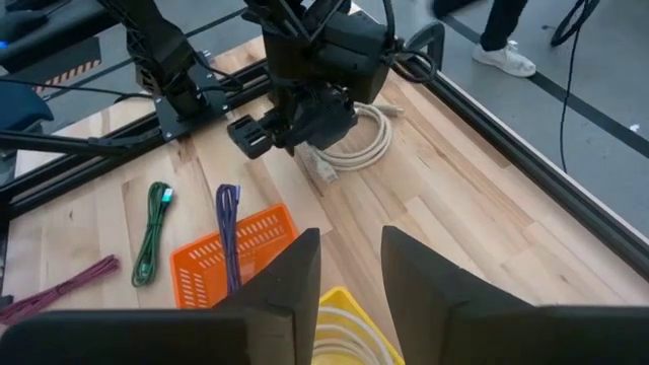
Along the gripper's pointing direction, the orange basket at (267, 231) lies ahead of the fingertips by 28.3 cm.
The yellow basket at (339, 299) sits 25.1 cm from the gripper's fingertips.
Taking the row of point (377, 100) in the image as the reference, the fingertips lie below it.
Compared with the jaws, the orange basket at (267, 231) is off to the left.
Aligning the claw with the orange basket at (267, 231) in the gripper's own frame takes 8.2 cm left and 15.1 cm down.
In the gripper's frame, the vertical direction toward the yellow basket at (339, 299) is down.
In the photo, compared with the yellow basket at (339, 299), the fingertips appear higher.
